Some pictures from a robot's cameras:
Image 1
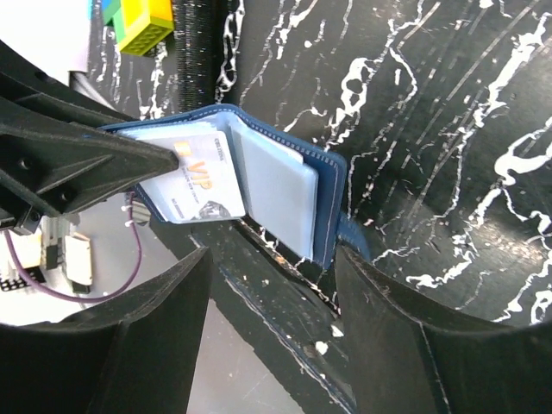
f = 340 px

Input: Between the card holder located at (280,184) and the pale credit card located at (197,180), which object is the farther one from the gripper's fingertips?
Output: The pale credit card
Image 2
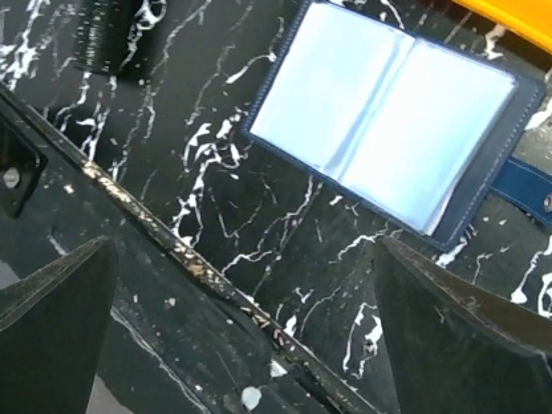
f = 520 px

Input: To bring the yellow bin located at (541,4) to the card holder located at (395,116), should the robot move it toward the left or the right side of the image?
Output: Left
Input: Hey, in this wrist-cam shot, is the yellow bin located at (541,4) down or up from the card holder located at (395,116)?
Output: Up
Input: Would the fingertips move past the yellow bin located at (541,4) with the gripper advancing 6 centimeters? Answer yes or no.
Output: No
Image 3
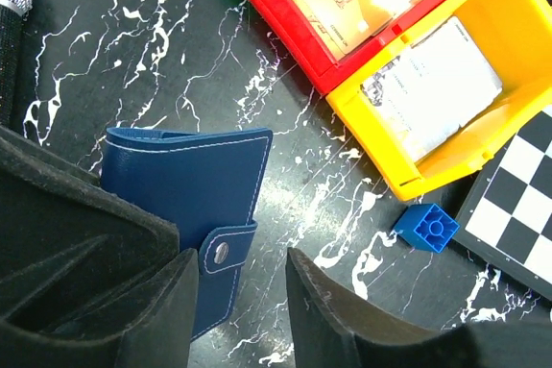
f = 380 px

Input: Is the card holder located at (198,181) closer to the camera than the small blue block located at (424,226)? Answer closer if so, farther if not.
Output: Closer
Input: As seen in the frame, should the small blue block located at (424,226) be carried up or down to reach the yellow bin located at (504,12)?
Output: Up
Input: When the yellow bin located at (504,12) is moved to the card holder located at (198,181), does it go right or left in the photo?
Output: Left
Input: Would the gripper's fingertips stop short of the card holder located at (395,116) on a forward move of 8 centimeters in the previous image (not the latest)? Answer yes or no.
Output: Yes
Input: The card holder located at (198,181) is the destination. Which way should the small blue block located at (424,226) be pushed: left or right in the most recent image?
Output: Left
